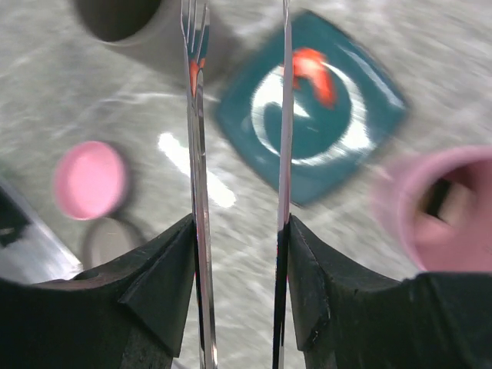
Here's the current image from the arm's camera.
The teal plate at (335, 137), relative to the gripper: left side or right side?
right
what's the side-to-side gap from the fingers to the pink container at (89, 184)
left 0.235 m
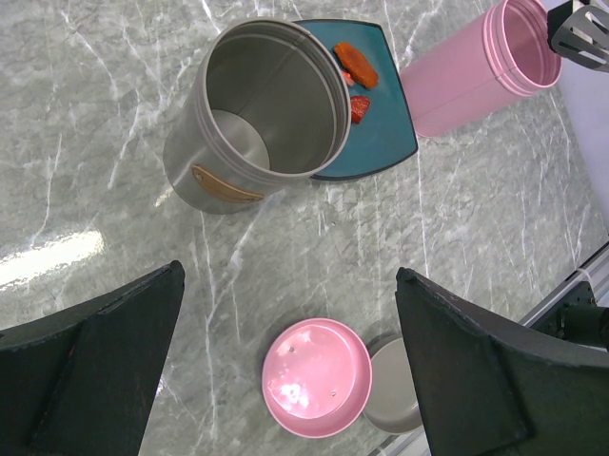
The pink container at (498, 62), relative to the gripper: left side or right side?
right
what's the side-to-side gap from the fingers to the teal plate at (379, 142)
right 0.094 m
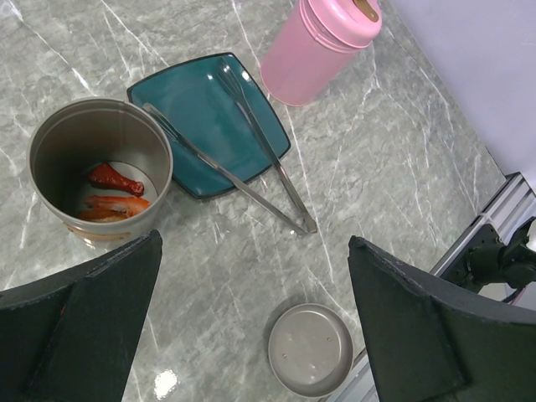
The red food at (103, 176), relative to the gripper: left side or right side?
left
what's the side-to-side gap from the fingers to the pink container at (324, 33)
right 0.071 m
